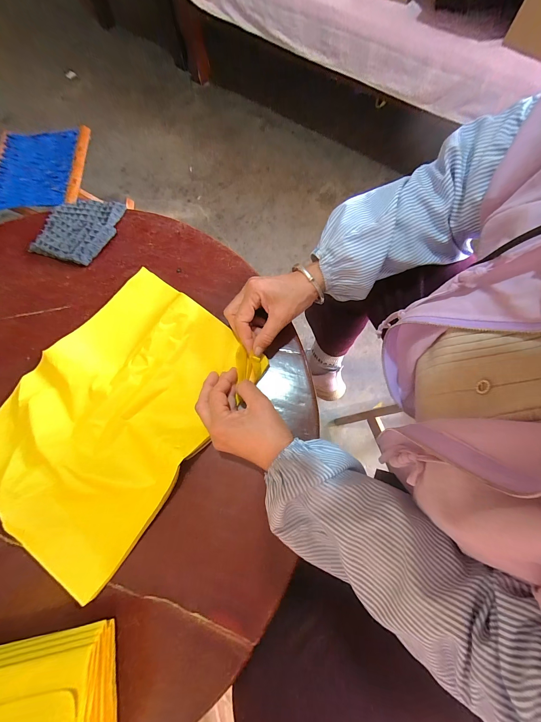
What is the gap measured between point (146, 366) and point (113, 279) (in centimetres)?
17.4

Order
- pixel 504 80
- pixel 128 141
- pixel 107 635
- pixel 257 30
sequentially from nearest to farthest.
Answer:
pixel 107 635 < pixel 504 80 < pixel 257 30 < pixel 128 141

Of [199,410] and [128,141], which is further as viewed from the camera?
[128,141]

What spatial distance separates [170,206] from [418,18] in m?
0.948

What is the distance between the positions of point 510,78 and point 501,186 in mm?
875

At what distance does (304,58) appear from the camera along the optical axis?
95.9 cm

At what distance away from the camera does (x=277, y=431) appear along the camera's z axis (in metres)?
0.294

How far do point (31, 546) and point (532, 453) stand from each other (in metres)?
0.461

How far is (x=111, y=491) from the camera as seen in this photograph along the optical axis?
33.0 cm

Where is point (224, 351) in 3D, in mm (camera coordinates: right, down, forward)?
(-65, -13, 386)

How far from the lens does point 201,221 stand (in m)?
1.113

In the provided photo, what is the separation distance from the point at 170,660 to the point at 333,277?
0.476 meters

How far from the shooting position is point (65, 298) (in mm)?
434

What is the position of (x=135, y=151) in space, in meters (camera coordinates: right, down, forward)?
(-0.589, -0.910, 1.191)

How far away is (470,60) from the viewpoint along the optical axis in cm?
75.1

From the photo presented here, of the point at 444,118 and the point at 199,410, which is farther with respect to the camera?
the point at 444,118

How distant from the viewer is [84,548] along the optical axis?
1.020 ft

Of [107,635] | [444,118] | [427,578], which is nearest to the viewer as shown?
[427,578]

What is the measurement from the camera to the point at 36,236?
1.521 ft

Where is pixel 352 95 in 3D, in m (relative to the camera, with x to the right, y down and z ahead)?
(0.285, -0.924, 0.952)

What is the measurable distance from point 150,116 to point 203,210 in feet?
1.943

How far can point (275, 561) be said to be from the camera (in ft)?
1.038

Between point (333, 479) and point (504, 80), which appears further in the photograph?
point (504, 80)
